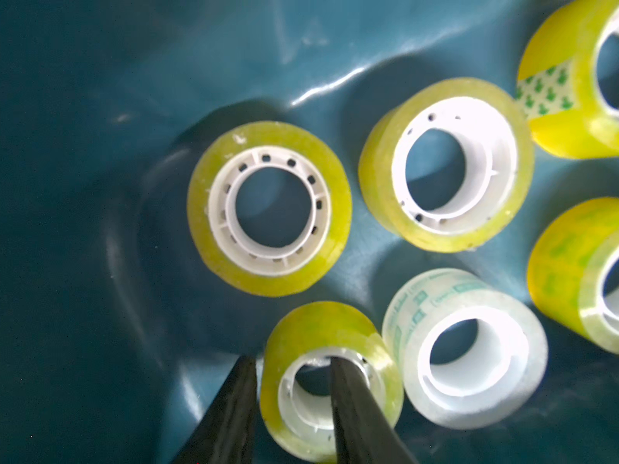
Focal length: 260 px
Tell me the distance between the camera and the surface at (447, 295). (Unit: m) Digits only.
Answer: 0.089
Tell me the distance between the camera and the surface at (306, 246). (Unit: m) Digits only.
Answer: 0.088
Tell me the distance between the camera and the surface at (316, 338). (Unit: m) Digits only.
Answer: 0.085
Tell me the distance between the camera and the surface at (177, 232). (Unit: m) Digits only.
Answer: 0.092
